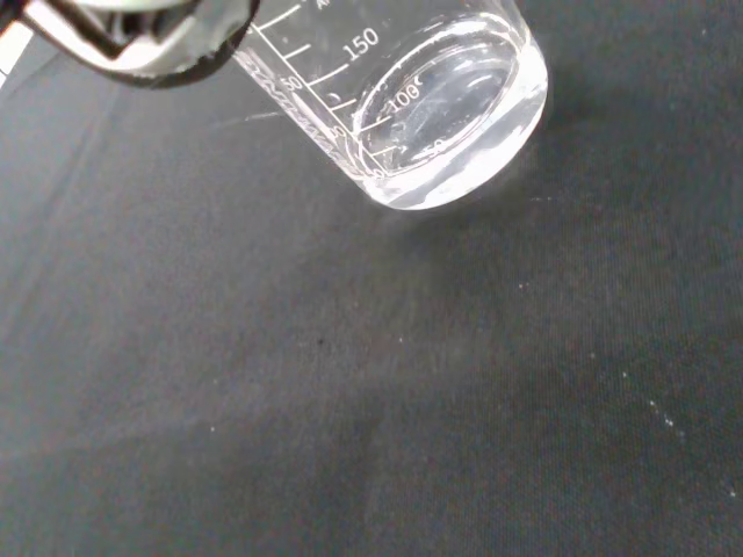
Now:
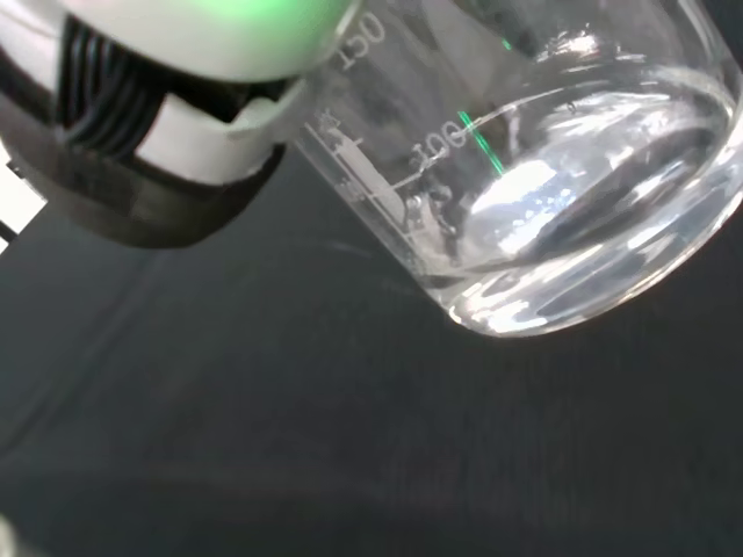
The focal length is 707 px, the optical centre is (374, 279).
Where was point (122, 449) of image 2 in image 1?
[49, 426]
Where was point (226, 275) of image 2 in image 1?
[135, 197]
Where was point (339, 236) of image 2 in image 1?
[257, 107]
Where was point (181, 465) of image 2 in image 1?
[121, 422]
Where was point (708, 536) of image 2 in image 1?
out of view
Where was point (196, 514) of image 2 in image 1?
[150, 474]
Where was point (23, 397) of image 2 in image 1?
out of view
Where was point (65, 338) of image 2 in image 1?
out of view
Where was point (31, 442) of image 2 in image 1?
out of view
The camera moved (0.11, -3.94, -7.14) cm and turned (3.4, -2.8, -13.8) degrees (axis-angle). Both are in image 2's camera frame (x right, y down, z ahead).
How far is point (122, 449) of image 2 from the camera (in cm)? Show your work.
Match in image 1: (49, 426)
Lens distortion: small
Corrected for the turn = (49, 426) rotated by (-3.4, 2.8, 13.8) degrees = (56, 389)
Shift in x = 56 - 122 = -66 px
Pixels from centre = 56 - 374 = -318 px
Depth = (focal length * move right - pixels from centre * move ahead) / shift = (707 * 0.11 - (-318) * (-7.14)) / (-66) = (77.77 - 2270.52) / (-66) = -2192.75 / (-66) = 33.2 cm
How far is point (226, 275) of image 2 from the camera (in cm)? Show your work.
Match in image 1: (135, 197)
Lens distortion: small
Corrected for the turn = (135, 197) rotated by (-3.4, 2.8, 13.8) degrees = (195, 190)
Shift in y = 190 - 275 = -85 px
Pixels from centre = 190 - 279 = -89 px
Depth = (focal length * move down - pixels from centre * move ahead) / shift = (707 * (-3.94) - (-89) * (-7.14)) / (-85) = (-2785.58 - 635.46) / (-85) = -3421.04 / (-85) = 40.2 cm
